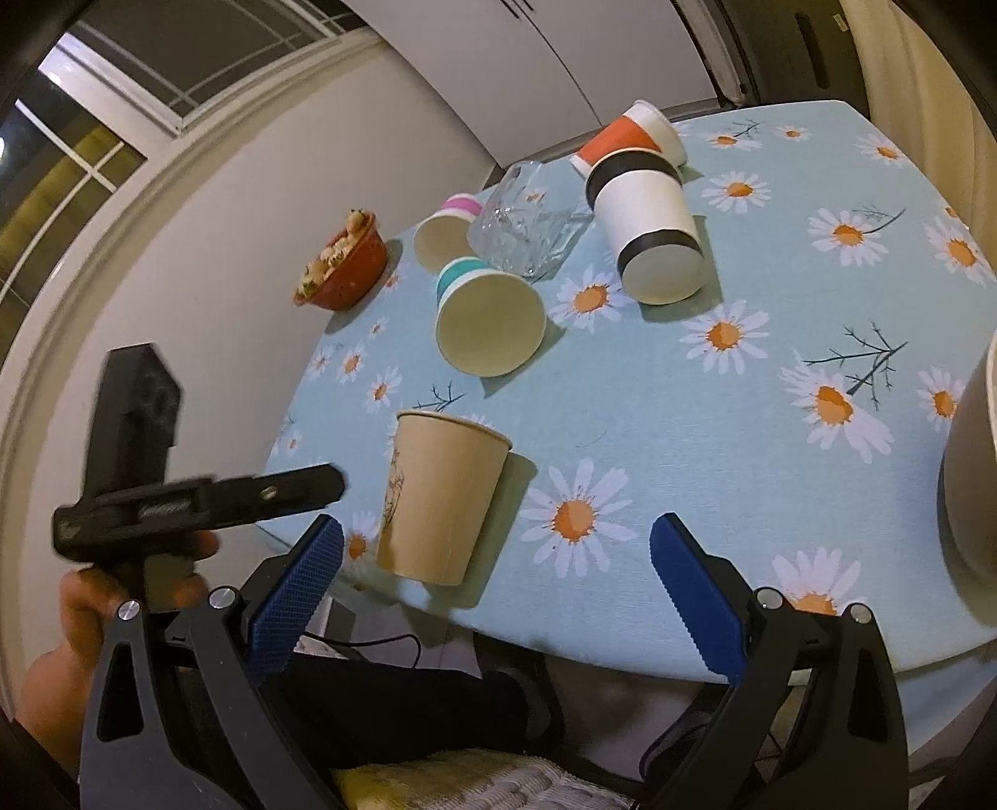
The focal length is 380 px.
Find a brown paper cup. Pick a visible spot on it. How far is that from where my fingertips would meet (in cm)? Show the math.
Where the fingertips would meet: at (496, 519), depth ≈ 12.9 cm
Brown paper cup: at (448, 462), depth ≈ 19.1 cm
Forward = object depth − fingertip depth = 19.1 − 12.9 = 6.2 cm
Right of the fingertips ≈ -2.4 cm
Down from the fingertips ≈ -1.2 cm
Distance = √(forward² + right² + down²) = √(6.2² + (-2.4)² + (-1.2)²) = 6.8 cm
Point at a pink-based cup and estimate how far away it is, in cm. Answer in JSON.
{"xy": [441, 237], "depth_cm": 34.4}
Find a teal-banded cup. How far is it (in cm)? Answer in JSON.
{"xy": [490, 316], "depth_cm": 24.3}
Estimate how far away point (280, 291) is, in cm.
75.9
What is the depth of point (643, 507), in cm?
17.5
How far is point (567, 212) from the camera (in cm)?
30.2
